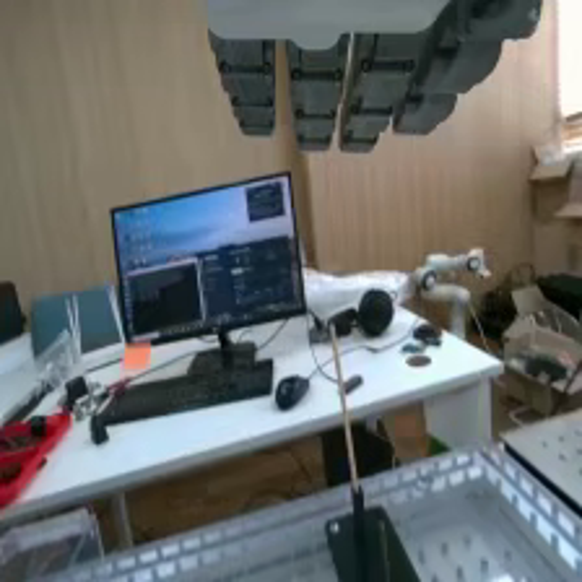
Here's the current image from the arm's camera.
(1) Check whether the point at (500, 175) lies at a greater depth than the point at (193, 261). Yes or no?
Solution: Yes
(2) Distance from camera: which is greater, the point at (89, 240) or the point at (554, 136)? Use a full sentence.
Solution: Of the point at (89, 240) and the point at (554, 136), the one with the larger depth is the point at (554, 136).
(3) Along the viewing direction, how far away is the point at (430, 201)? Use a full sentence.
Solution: The point at (430, 201) appears at a camera distance of 2.96 m.
